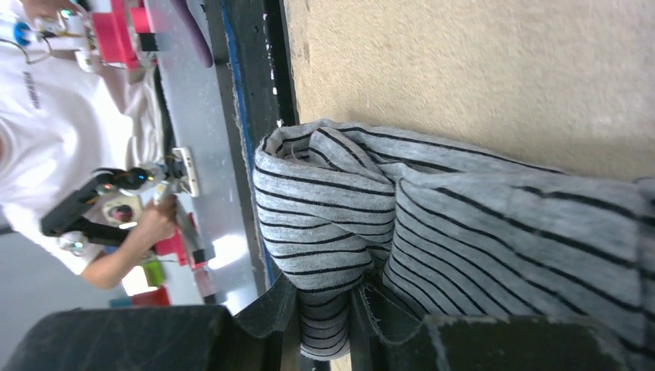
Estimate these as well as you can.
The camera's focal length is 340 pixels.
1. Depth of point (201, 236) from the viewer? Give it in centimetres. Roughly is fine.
approximately 70 cm
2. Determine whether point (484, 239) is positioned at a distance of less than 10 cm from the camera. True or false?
true
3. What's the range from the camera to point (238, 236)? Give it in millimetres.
approximately 356 mm
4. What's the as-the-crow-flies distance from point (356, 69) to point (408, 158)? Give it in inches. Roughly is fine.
approximately 2 in
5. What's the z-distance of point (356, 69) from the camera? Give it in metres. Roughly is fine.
approximately 0.12 m
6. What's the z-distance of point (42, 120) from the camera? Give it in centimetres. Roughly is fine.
approximately 86 cm
